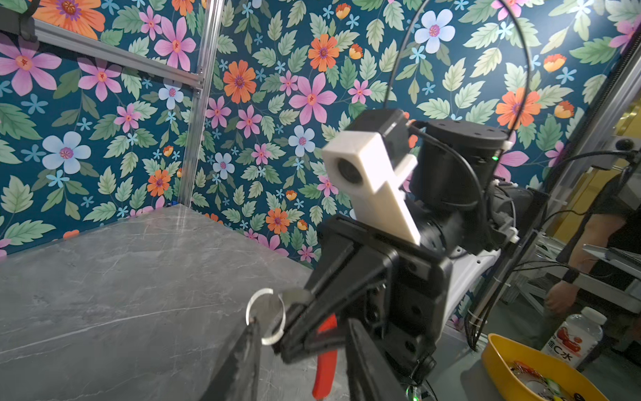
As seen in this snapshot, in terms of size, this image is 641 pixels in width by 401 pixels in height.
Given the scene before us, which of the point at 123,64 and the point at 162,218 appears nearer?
the point at 123,64

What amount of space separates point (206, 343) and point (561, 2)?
0.972 m

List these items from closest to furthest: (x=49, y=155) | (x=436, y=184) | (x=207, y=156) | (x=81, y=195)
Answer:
(x=436, y=184)
(x=49, y=155)
(x=81, y=195)
(x=207, y=156)

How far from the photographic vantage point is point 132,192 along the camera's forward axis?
65.6cm

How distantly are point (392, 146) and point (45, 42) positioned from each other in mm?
609

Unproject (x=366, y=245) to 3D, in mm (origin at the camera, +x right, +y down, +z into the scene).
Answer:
(31, 29, 164)

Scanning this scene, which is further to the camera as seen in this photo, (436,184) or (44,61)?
(44,61)

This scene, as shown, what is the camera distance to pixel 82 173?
516 mm

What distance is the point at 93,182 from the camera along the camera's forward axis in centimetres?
54.5

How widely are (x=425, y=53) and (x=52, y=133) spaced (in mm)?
857

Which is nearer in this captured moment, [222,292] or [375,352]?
[375,352]

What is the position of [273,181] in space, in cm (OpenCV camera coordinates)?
(-16.2, -5.9, 78.7)

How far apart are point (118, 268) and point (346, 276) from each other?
57.2cm

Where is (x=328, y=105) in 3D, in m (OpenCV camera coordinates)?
(0.018, -0.261, 0.695)

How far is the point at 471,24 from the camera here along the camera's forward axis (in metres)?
0.576

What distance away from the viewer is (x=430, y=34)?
599 mm

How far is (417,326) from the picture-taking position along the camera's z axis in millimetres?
163

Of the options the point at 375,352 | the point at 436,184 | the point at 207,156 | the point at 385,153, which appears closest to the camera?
the point at 375,352

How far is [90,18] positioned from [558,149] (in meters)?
1.062

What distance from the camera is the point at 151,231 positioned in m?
0.625

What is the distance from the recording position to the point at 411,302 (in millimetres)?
162

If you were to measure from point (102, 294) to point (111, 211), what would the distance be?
11.35 inches

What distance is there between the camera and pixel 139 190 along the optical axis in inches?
26.49
